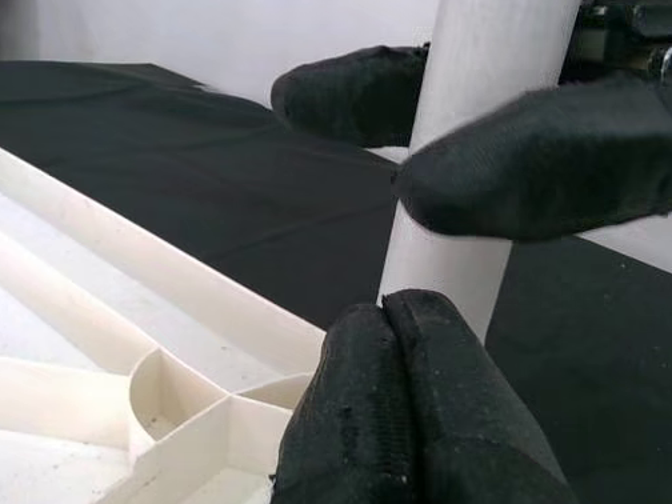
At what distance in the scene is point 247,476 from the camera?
0.175 metres

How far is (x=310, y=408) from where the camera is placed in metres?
0.066

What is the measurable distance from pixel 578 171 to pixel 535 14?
4.7 centimetres

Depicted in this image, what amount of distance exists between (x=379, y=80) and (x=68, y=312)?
16.0 centimetres

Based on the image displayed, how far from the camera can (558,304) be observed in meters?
0.399

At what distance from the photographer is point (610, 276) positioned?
452mm

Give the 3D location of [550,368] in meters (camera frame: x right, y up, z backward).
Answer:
(0.132, -0.072, -0.325)

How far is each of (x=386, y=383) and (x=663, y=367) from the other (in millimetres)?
356

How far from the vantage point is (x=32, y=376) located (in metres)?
0.181

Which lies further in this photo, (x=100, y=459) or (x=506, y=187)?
(x=100, y=459)

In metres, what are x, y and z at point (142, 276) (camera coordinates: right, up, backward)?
(-0.093, -0.012, -0.262)

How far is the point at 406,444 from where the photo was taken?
0.199ft

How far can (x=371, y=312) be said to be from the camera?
8.5 cm

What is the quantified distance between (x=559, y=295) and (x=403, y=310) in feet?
1.200

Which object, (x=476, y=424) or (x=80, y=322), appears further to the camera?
(x=80, y=322)

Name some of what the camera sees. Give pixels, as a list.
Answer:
- leg (494, 62)

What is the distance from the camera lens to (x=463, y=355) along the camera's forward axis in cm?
7.1

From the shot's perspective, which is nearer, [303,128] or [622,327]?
[303,128]
